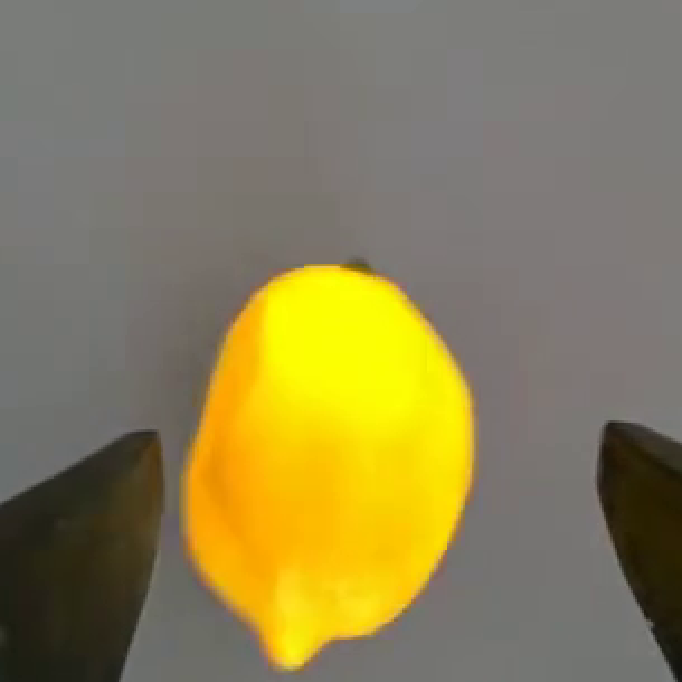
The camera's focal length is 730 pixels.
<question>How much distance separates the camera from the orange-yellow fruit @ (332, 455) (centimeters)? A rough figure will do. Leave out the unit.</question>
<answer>12</answer>
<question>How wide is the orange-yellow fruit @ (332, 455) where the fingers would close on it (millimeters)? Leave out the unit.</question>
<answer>48</answer>
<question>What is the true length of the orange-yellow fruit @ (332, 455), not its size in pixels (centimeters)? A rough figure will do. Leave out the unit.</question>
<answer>7</answer>
